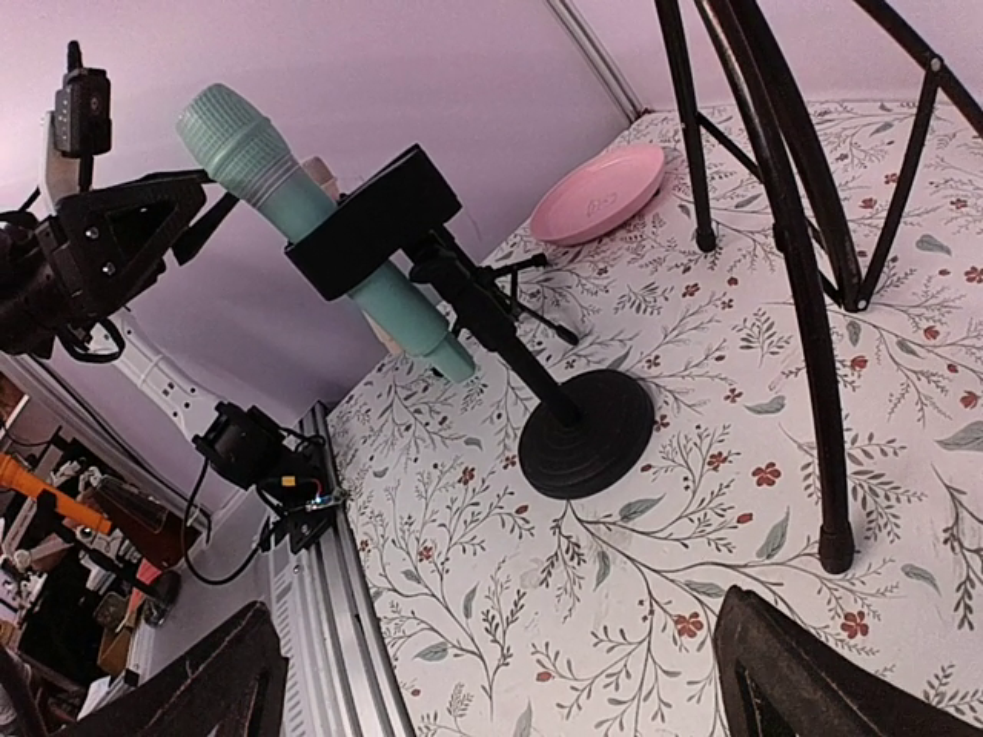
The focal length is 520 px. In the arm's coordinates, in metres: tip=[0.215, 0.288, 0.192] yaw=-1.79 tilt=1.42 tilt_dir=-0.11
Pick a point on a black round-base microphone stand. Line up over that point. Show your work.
Black round-base microphone stand: at (589, 430)
Going straight down, the gripper lands: below the picture
Error right in the picture ≈ -0.038 m
Error up in the picture ≈ 0.225 m
Picture right, in the arm's axes = (cos(yaw), sin(yaw)) = (cos(-1.79), sin(-1.79)) = (-0.217, -0.976)
Picture up, in the arm's axes = (-sin(yaw), cos(yaw)) = (0.976, -0.217)
Move = error right × picture right + error up × picture up = -0.038 × (-0.217, -0.976) + 0.225 × (0.976, -0.217) = (0.228, -0.012) m
Goal = tip + move = (0.215, 0.288) + (0.228, -0.012) = (0.443, 0.276) m
Distance to move = √(0.228² + (-0.012)²) = 0.228 m
Lined up to begin with (within 0.02 m)? 0.228 ≥ 0.02, so no
